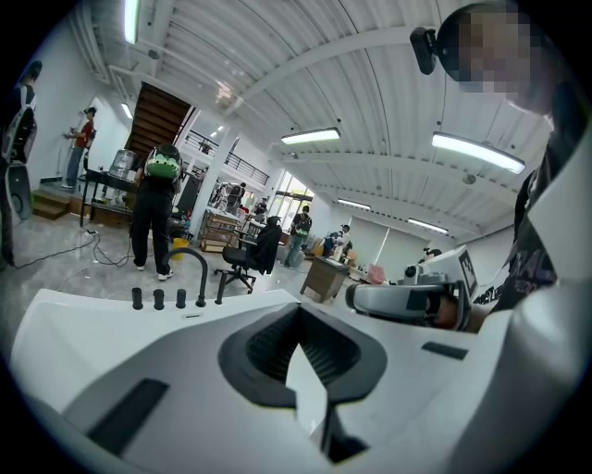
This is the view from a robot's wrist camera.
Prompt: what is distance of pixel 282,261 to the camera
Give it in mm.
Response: 3190 millimetres

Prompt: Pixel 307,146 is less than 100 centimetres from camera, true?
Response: no

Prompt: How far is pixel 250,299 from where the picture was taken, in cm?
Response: 76.7 centimetres

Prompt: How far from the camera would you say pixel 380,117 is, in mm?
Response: 1149 millimetres

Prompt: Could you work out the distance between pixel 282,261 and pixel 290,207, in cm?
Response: 180.0 centimetres

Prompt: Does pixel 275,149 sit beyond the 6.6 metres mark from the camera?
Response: no

